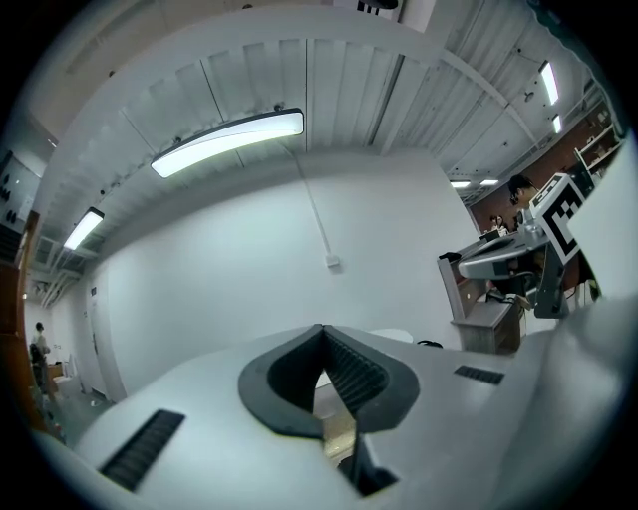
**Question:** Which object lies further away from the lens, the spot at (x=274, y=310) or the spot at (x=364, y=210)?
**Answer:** the spot at (x=364, y=210)

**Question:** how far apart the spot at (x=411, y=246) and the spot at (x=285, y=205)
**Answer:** roughly 3.9 feet

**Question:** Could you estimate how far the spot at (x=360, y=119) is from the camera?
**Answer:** roughly 4.0 feet

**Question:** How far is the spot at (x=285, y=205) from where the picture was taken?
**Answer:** roughly 4.2 feet

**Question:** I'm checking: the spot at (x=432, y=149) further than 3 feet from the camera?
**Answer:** yes

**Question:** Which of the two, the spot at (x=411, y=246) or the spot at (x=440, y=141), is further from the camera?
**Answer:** the spot at (x=440, y=141)

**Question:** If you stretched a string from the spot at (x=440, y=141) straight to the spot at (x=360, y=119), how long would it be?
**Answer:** roughly 4.8 feet

